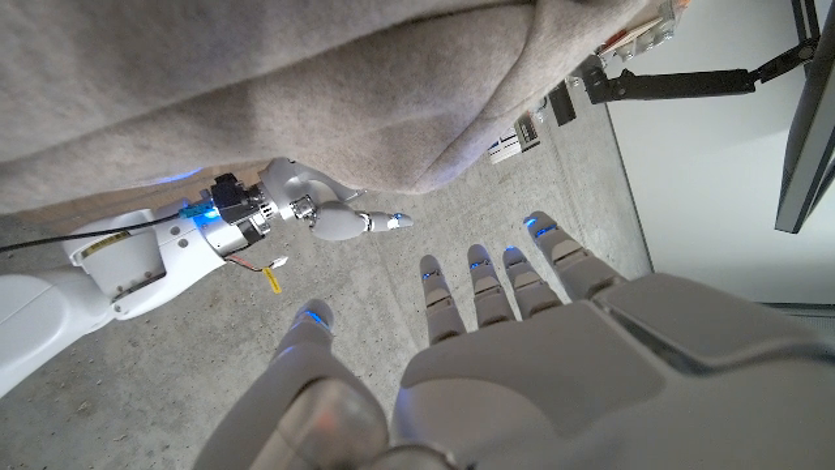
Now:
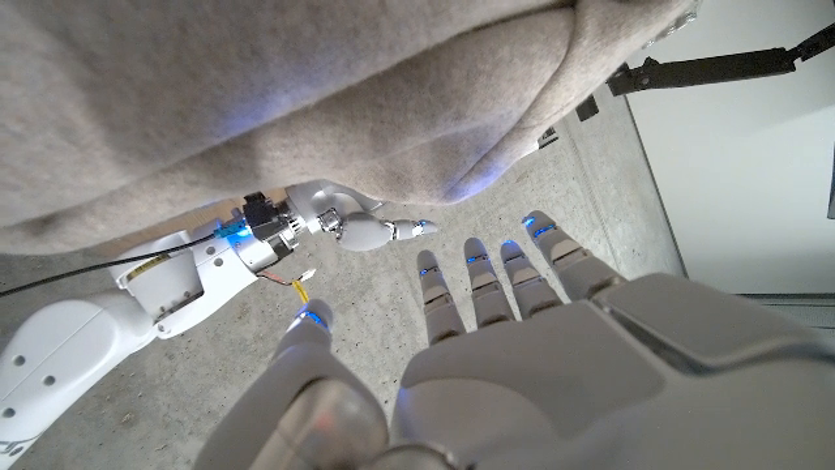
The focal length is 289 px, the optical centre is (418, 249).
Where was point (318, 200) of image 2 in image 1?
[292, 186]
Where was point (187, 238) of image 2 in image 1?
[150, 216]
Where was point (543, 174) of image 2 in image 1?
[525, 177]
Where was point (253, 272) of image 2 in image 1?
[221, 255]
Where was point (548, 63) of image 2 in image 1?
[507, 55]
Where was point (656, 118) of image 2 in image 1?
[634, 128]
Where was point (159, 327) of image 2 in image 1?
[116, 307]
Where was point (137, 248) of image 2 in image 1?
[95, 224]
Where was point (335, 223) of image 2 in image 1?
[309, 211]
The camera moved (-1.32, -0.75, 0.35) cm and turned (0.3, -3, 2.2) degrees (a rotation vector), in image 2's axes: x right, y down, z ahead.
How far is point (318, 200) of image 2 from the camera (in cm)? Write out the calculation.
In image 1: (292, 186)
Lens distortion: small
With the camera's turn undone = (292, 186) rotated by (-0.3, 3, -2.2) degrees = (308, 193)
Disparity in x = 308 − 318 = -10 px
Pixels from centre = 308 − 418 = -110 px
Depth = (focal length × move right − pixels from centre × move ahead) / disparity = (289 × (-1.32) − (-110) × 0.35) / (-10) = (-381.48 − (-38.5)) / (-10) = -342.98 / (-10) = 34.3 cm
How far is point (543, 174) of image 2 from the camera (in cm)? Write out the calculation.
In image 1: (525, 177)
Lens distortion: small
With the camera's turn undone = (525, 177) rotated by (-0.3, 3, -2.2) degrees = (540, 173)
Disparity in x = 540 − 543 = -3 px, too small to triangulate
Depth ≈ 133.8 cm
